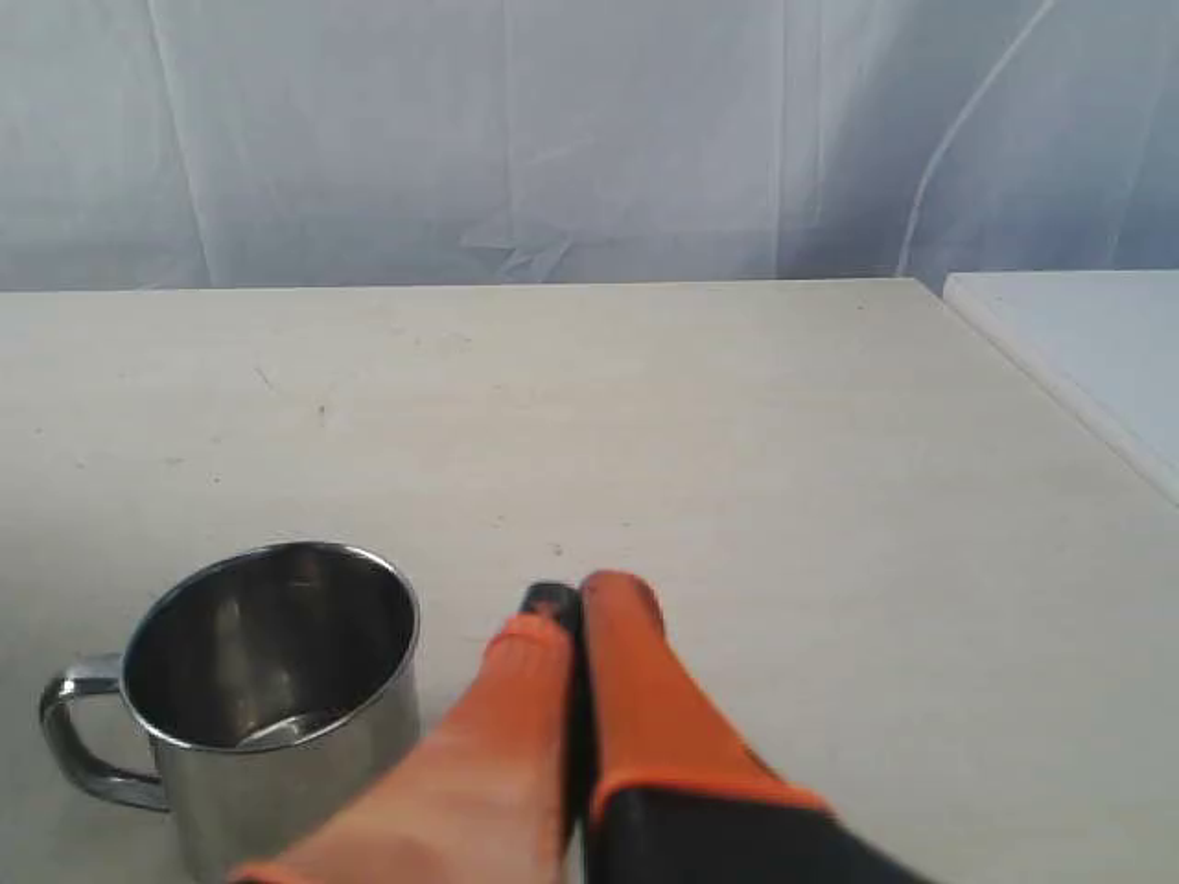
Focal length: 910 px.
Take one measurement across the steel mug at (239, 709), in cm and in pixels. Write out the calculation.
Actual size ≈ 11.5 cm
Edges: (118, 802), (408, 581)
Apparent size = sqrt((408 - 118)^2 + (802 - 581)^2) = 365 px
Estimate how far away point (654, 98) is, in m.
0.68
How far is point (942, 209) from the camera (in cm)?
75.6
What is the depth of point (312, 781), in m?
0.25
